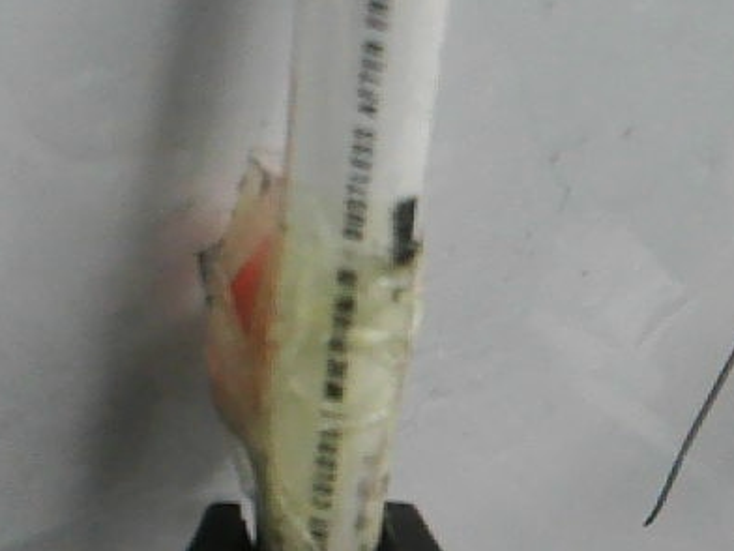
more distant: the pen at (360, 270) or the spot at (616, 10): The spot at (616, 10).
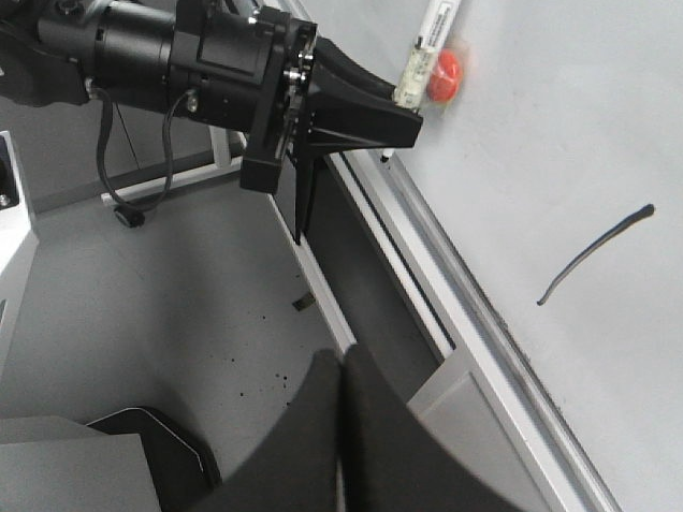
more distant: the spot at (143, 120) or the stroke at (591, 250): The spot at (143, 120).
